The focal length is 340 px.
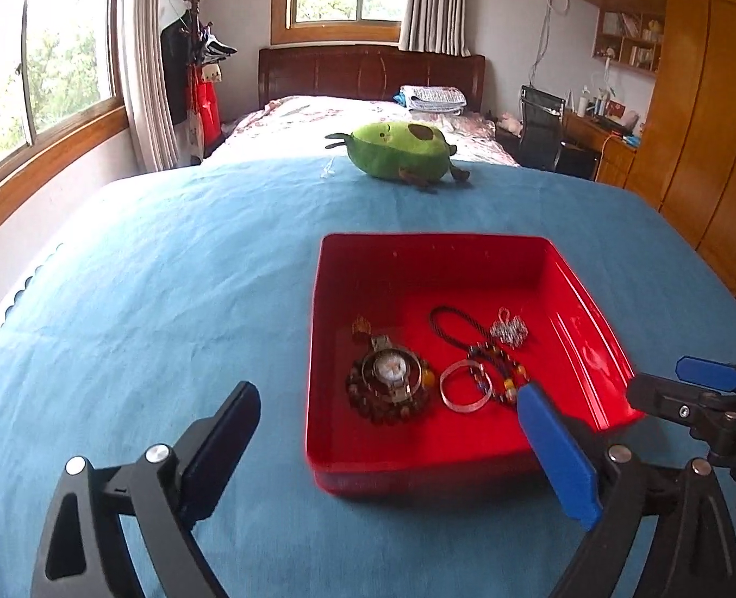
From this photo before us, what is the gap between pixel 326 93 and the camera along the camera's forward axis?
7.518ft

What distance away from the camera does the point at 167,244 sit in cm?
42.9

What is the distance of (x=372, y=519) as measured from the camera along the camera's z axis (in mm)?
198

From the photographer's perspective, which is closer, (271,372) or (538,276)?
(271,372)

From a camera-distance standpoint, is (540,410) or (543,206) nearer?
(540,410)

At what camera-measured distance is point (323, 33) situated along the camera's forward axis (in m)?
2.023

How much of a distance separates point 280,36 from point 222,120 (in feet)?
2.789

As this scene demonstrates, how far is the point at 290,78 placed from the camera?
2.191 meters

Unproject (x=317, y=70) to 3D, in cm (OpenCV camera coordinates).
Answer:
(-42.4, -179.3, 216.6)

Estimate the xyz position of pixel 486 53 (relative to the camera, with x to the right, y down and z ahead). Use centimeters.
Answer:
(94.9, -204.7, 208.7)

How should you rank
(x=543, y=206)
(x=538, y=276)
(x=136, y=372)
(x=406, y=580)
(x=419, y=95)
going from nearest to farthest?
(x=406, y=580) < (x=136, y=372) < (x=538, y=276) < (x=543, y=206) < (x=419, y=95)

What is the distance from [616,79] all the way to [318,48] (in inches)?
103.28

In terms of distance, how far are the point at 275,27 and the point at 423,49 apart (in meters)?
1.211

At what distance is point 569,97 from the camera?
223.4 cm

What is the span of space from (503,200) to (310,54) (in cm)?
242.8

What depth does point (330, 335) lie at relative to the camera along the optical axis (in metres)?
0.309

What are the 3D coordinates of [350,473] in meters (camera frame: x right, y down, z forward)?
(-0.011, 0.097, 0.168)

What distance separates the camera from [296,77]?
7.190 ft

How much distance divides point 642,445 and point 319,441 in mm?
299

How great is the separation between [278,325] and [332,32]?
274.2cm

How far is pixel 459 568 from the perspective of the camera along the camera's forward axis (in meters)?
0.168

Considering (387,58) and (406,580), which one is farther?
(387,58)

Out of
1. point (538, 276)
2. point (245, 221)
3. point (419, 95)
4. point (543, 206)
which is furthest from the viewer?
point (419, 95)
